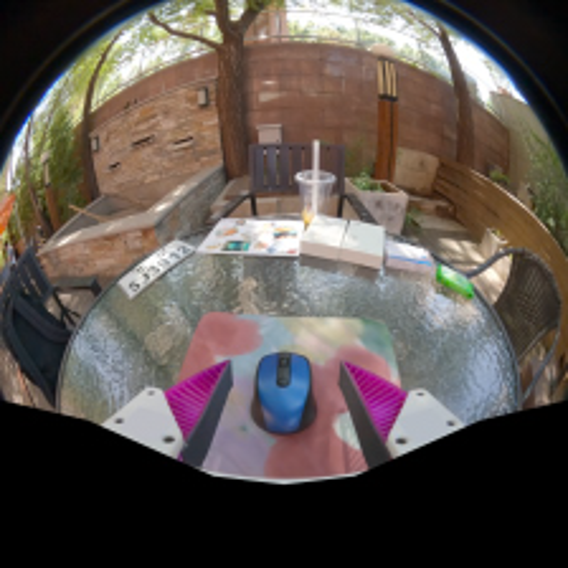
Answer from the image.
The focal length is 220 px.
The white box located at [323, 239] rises 2.7 cm from the table.
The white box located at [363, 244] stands 2.5 cm high.
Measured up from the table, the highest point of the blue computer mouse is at 4.0 cm.
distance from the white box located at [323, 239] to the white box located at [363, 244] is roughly 7.5 cm
